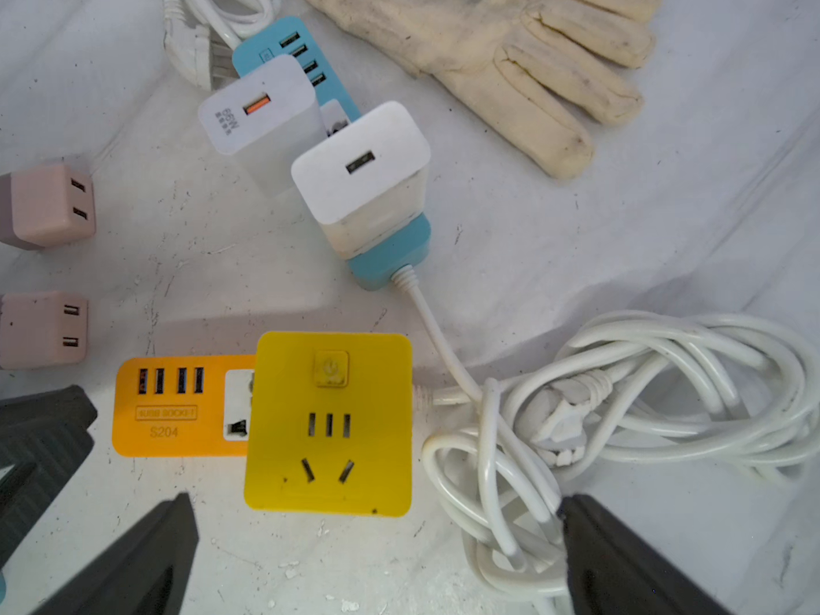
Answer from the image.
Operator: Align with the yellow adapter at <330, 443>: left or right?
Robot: left
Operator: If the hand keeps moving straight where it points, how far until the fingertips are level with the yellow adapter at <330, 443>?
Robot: 4.0 centimeters
